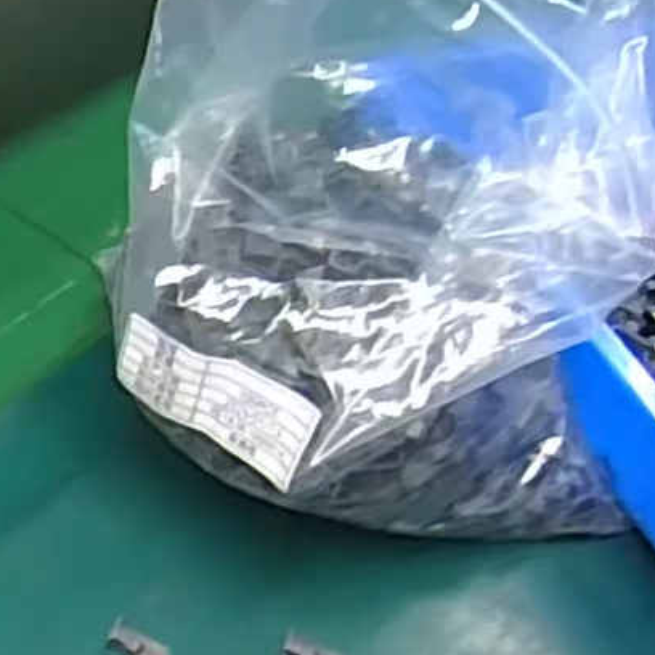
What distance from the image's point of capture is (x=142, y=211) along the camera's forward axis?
0.397 m

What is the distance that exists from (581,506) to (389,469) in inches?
3.94

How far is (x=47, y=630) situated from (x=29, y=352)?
0.435 ft

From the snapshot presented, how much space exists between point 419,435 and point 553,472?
7.8 cm

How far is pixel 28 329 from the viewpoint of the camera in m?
0.485

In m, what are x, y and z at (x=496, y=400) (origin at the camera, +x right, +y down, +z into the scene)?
(0.058, 0.025, 0.397)

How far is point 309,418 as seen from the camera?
0.352 metres

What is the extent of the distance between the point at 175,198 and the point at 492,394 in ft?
0.426

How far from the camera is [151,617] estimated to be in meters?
0.393

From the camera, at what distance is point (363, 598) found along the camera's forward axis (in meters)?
0.423

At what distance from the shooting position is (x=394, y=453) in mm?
375

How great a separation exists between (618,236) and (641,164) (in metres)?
0.023

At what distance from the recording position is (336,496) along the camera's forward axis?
37.7 centimetres

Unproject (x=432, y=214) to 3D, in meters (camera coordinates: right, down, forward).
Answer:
(0.035, -0.038, 0.384)

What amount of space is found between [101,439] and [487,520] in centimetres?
14.9

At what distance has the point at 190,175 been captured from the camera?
397 mm

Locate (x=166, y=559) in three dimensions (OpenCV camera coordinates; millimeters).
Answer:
(-59, 85, 411)

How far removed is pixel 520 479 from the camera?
0.427m
